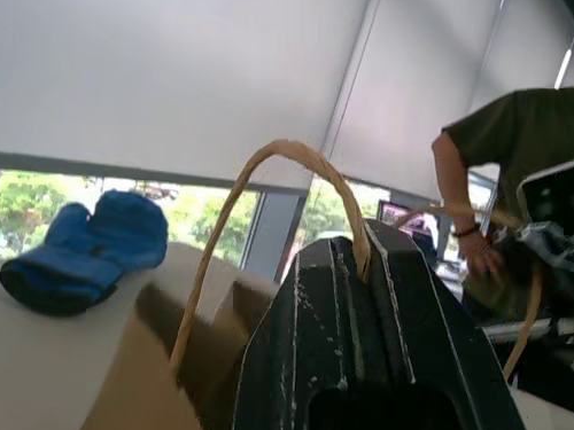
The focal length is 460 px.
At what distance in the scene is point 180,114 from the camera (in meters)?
1.02

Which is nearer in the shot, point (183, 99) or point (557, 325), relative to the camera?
point (557, 325)

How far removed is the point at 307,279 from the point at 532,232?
0.20 m

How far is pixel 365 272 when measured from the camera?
7.5cm

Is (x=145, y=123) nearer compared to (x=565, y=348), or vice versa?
(x=565, y=348)

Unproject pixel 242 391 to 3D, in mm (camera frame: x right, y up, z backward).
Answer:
(-6, -24, -62)

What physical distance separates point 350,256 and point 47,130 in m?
0.87

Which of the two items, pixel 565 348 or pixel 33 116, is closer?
pixel 565 348

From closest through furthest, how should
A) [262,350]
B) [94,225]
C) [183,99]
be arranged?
[262,350]
[94,225]
[183,99]

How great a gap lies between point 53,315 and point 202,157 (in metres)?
0.64

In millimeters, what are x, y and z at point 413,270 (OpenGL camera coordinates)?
(20, -9, -70)

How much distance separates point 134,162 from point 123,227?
0.28 metres

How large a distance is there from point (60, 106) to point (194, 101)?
0.30m

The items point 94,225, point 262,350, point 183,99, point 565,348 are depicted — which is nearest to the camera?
point 262,350

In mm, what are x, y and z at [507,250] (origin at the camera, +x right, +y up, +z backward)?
(122, -20, -245)

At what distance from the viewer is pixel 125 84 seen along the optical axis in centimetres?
90.3

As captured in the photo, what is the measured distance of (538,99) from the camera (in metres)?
1.08

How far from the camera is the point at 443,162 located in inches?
45.74

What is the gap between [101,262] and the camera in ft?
1.95

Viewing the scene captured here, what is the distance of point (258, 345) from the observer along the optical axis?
65 millimetres

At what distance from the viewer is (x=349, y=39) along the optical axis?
1406 mm

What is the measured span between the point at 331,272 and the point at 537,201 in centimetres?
22.8

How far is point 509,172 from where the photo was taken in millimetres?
1113
